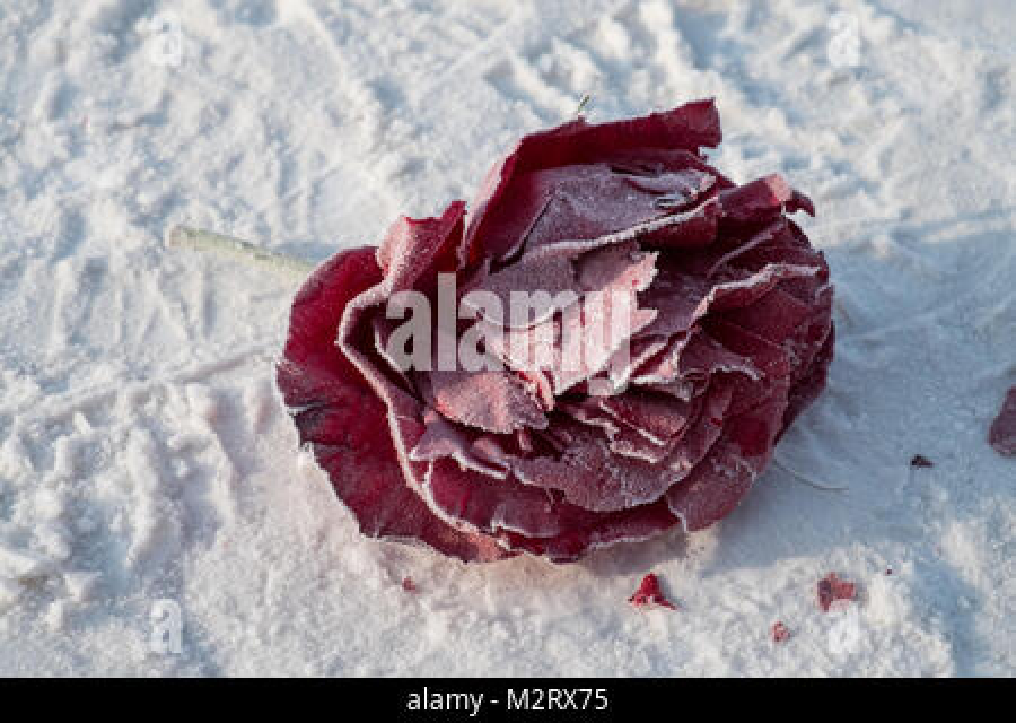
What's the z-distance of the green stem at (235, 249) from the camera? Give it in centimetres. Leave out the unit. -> 28.2
